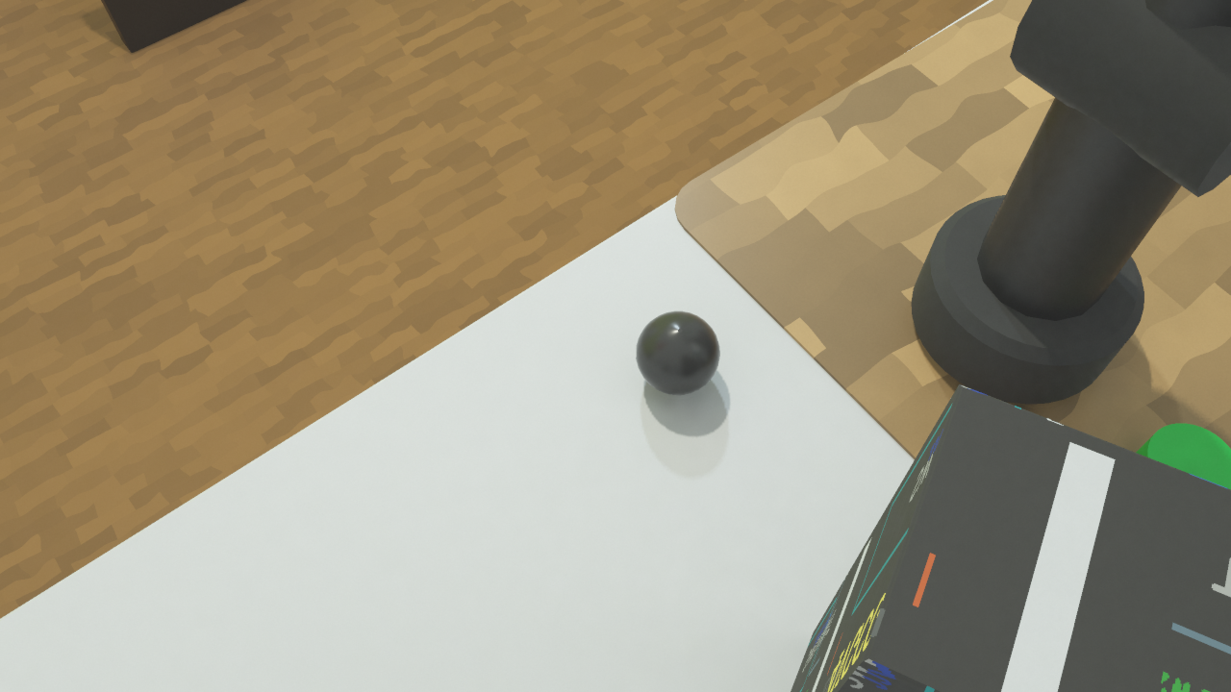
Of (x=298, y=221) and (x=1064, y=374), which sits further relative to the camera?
(x=298, y=221)

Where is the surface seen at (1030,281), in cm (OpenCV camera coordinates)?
(13.6, -2.1, 33.3)

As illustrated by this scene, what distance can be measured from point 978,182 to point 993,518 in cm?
28.2

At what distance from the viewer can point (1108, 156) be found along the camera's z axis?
0.924ft

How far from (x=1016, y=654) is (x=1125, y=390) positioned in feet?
0.805

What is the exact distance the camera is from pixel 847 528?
1.130 feet

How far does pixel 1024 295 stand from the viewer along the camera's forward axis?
0.339 m

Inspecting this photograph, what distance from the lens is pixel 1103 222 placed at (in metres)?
0.301

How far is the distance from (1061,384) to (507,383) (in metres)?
0.195

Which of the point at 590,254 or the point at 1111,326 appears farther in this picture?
the point at 590,254

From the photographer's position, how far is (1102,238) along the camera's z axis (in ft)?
1.007

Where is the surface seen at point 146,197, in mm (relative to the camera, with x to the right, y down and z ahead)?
(-628, -199, 1366)

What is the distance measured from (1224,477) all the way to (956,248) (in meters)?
0.113

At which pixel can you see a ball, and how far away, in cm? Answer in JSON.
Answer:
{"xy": [677, 353], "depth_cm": 34.8}

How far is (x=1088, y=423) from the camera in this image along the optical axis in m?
0.364

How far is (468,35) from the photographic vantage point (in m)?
1.532

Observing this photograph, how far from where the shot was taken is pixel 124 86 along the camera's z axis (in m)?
1.474

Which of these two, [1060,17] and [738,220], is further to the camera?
[738,220]
